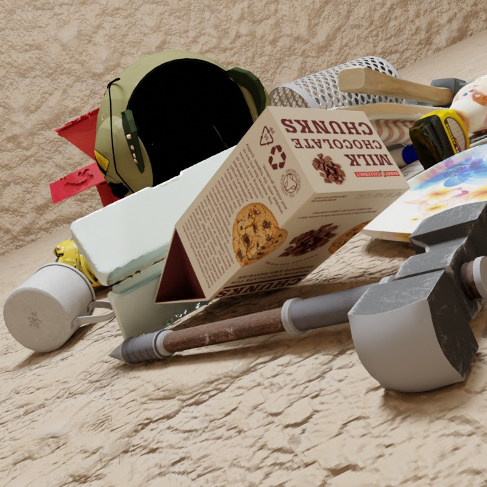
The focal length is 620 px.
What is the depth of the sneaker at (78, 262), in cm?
85.8
